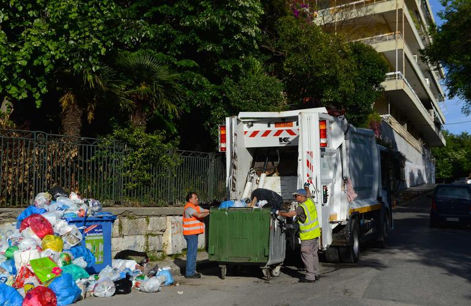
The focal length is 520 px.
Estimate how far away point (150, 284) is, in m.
7.41
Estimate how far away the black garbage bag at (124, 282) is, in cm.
721.9
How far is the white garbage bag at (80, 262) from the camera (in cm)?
704.3
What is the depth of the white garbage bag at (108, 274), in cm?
730.9
